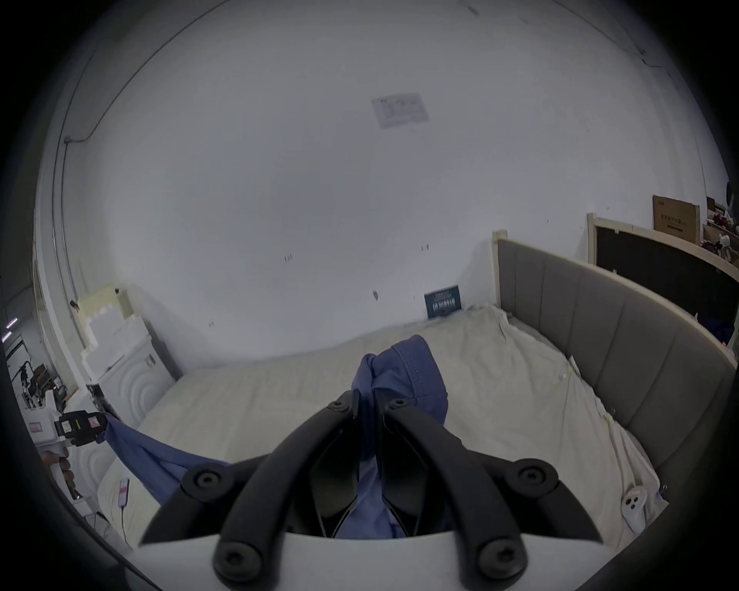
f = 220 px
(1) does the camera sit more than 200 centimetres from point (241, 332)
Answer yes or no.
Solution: No
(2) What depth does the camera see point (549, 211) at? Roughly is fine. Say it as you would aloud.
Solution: Eighty-five centimetres
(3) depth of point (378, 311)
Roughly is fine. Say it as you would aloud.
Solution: One hundred four centimetres
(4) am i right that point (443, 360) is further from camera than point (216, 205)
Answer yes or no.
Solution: No
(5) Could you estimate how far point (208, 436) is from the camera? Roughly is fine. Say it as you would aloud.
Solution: Fifty-seven centimetres
